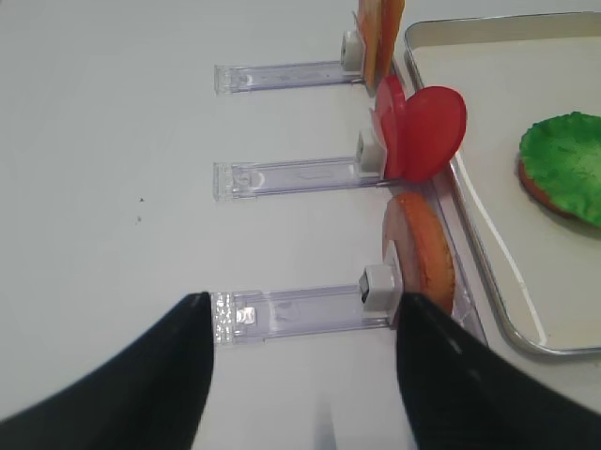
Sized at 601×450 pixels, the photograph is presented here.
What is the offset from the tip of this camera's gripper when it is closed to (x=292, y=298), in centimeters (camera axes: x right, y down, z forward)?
(-0.8, 4.1, 21.2)

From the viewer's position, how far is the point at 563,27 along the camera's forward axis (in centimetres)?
49.6

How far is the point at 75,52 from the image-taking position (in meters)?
0.520

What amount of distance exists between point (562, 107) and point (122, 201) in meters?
0.411

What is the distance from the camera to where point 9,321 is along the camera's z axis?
33.1 centimetres

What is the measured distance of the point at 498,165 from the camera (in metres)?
0.404

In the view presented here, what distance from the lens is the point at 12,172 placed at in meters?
0.415

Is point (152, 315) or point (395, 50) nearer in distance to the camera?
point (152, 315)

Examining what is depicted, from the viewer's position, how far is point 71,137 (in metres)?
0.439

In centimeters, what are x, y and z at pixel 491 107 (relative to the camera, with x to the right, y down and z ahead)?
(18.3, -9.3, 44.6)

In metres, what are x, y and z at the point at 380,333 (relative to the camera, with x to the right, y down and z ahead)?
(0.055, 0.089, 0.318)

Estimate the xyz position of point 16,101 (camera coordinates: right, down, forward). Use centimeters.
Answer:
(-29.0, -10.4, 47.2)

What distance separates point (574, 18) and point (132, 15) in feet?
1.637

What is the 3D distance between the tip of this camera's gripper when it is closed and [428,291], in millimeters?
140

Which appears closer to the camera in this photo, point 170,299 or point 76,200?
point 170,299

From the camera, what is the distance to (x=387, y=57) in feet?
1.457

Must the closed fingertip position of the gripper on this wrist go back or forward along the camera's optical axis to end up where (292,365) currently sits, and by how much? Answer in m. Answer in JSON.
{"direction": "forward", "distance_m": 0.186}

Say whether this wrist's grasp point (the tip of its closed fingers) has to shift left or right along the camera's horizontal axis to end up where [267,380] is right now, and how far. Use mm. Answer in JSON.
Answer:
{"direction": "left", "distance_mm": 24}

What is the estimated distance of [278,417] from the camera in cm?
28.9

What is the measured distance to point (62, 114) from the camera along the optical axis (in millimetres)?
458

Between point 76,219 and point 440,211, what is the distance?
0.300 metres

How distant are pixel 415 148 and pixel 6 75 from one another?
44.0 cm

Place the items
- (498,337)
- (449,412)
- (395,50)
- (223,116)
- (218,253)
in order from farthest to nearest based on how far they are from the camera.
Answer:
(395,50), (223,116), (218,253), (498,337), (449,412)

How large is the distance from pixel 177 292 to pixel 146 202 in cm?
9.3

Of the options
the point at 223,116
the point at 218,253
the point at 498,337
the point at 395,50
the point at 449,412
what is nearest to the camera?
the point at 449,412

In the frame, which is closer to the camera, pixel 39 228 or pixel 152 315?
pixel 152 315

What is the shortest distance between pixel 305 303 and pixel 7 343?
0.209 metres
